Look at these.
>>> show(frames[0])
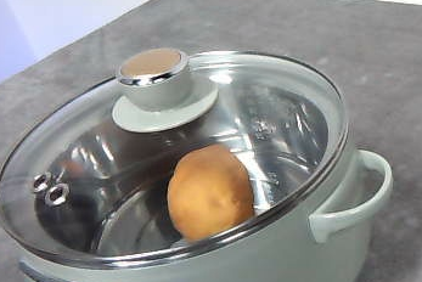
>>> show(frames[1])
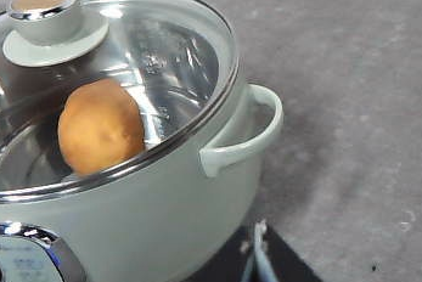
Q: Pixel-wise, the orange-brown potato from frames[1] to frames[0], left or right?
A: right
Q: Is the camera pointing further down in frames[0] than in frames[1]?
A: no
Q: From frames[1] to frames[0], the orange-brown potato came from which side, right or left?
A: left
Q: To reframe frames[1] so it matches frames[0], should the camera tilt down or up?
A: up
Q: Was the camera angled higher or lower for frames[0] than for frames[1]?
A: higher
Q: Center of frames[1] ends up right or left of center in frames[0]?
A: right
